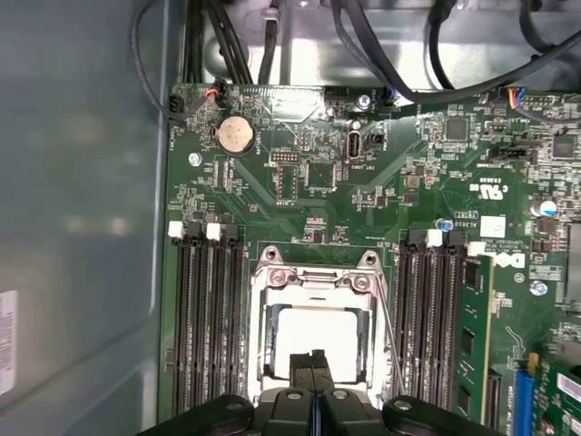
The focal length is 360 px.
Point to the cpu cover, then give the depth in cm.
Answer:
(313,274), 19.8 cm

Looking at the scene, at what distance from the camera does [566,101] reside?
0.639 ft

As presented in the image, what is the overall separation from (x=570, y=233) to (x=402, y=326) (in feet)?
0.34

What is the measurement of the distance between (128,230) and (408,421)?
142 millimetres

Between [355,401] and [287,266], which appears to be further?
[287,266]

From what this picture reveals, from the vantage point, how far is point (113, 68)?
153mm

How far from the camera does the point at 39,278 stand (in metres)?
0.12

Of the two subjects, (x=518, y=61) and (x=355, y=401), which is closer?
(x=355, y=401)

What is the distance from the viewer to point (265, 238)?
8.07 inches

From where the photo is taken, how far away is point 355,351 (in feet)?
0.64

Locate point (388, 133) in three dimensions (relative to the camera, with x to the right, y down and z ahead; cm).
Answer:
(5.6, -4.9, 20.1)

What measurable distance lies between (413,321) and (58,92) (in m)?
0.19

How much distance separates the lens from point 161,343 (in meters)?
0.21

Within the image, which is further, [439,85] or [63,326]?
[439,85]

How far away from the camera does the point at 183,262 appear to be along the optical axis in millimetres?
204

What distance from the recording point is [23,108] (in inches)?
4.20

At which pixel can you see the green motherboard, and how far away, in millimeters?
[300,181], 204 millimeters

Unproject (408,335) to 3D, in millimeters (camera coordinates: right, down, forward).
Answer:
(66, 63, 198)

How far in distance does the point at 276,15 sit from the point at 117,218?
151mm
